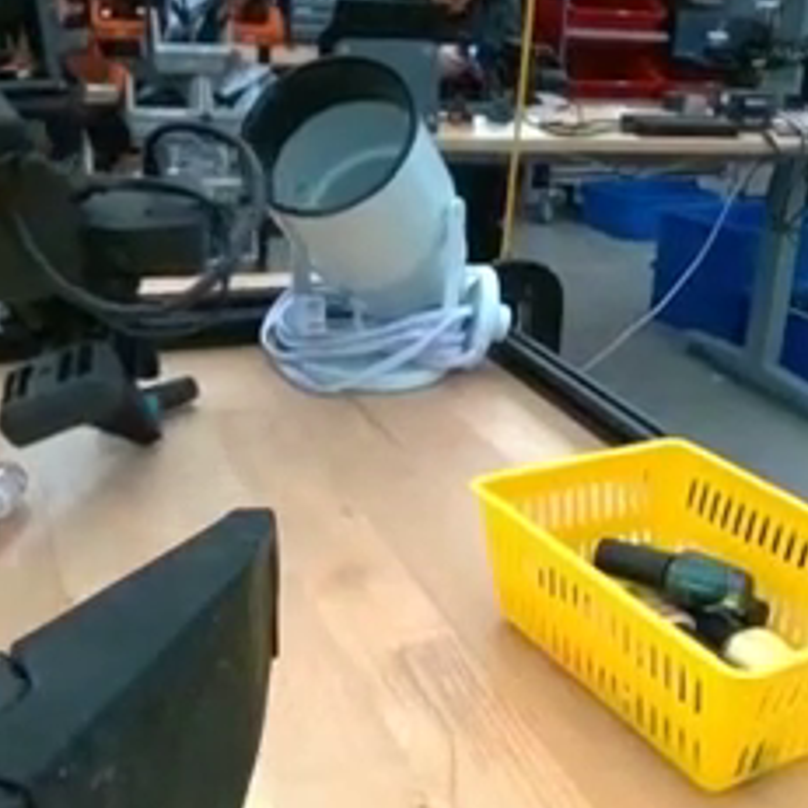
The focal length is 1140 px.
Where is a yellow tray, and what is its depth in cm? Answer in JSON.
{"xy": [736, 722], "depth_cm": 34.4}
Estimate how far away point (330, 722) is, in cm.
38.6
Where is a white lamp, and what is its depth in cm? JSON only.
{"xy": [386, 316], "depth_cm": 70.3}
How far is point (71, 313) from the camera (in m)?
0.548
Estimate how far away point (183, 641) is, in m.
0.079
